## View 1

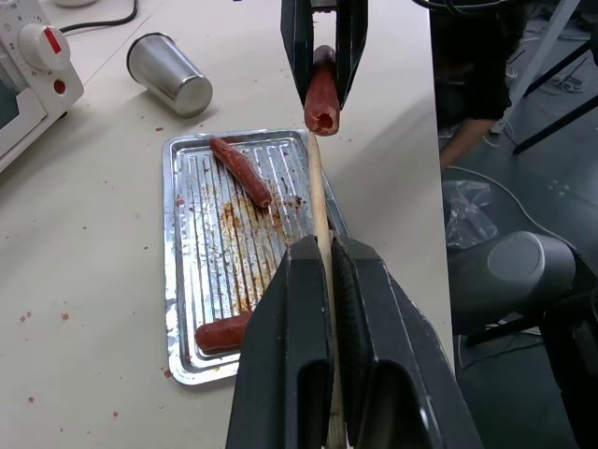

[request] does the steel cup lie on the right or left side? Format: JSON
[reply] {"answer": "left"}
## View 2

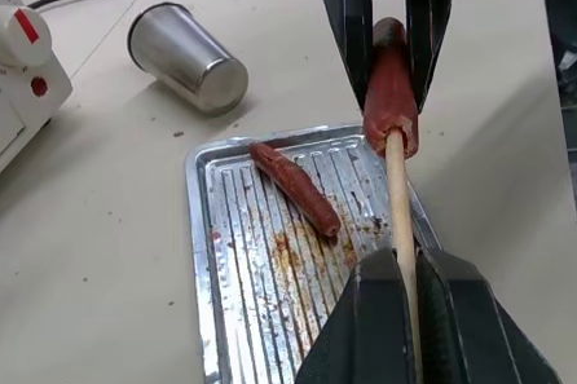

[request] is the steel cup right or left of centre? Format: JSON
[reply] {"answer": "left"}
